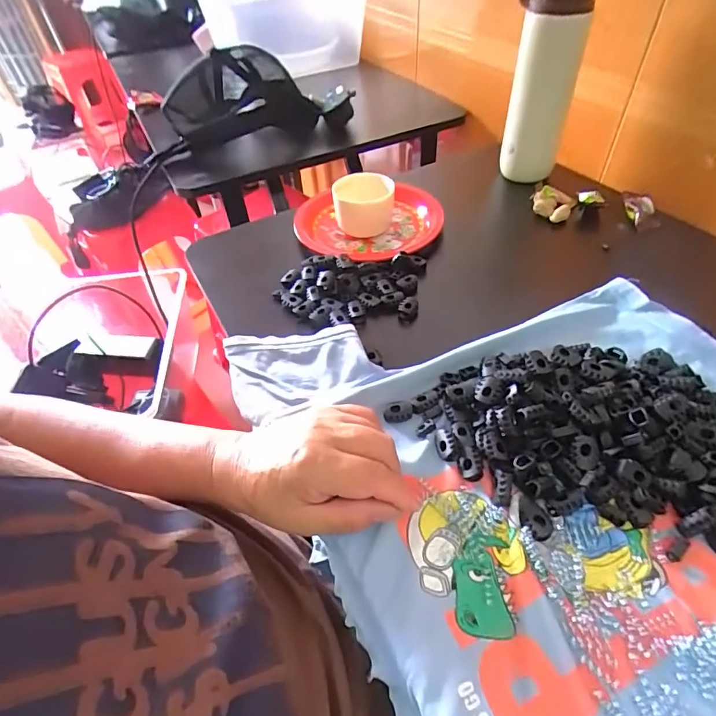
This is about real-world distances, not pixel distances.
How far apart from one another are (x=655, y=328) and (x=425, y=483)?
243mm

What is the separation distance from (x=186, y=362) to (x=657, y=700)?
2.518ft

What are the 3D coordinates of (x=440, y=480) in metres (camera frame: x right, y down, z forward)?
(0.056, 0.083, 0.305)

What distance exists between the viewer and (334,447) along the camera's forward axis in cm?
26.7

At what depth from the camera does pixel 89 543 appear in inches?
7.38

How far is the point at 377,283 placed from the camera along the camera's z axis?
44.2 cm

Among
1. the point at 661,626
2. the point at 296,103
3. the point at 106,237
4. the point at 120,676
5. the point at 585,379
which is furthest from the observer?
the point at 106,237

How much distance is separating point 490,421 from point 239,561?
18.4 centimetres

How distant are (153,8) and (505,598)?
78.21 inches

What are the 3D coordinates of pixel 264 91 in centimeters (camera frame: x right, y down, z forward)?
(-16.5, -46.8, 79.0)

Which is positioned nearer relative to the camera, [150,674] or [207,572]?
[150,674]

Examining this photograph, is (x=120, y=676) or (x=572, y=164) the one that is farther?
(x=572, y=164)

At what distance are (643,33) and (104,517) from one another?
0.669m

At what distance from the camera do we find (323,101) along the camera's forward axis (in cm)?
75.4

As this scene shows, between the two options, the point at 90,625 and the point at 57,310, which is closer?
the point at 90,625

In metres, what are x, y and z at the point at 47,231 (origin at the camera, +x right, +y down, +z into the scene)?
(-1.105, -0.450, 1.601)

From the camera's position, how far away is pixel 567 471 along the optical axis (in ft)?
0.958

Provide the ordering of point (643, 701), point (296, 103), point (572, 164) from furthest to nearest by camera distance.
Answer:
point (296, 103)
point (572, 164)
point (643, 701)

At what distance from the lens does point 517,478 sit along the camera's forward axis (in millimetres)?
289

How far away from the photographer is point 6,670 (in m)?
0.147

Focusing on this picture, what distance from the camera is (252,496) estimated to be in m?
0.272

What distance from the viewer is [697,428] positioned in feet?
0.984

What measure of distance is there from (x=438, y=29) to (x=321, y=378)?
0.950 metres
